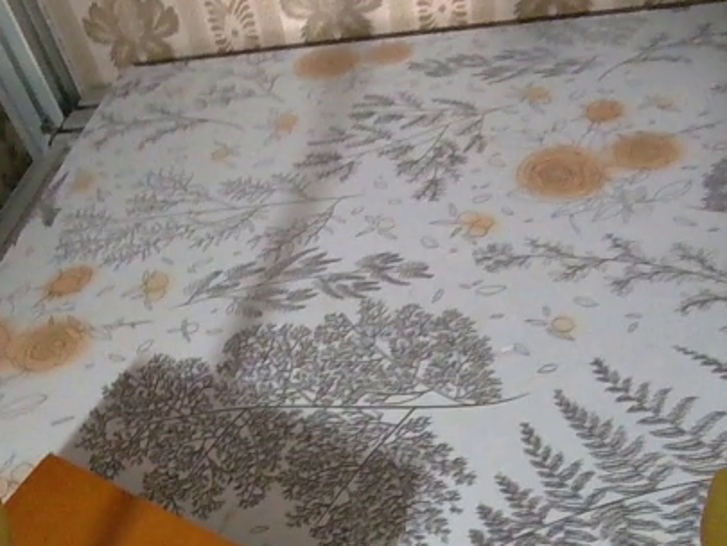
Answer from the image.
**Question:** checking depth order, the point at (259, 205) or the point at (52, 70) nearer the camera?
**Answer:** point at (259, 205)

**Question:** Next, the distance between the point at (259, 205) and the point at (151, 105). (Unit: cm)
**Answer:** 14.4

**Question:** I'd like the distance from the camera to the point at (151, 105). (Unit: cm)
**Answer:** 43.8

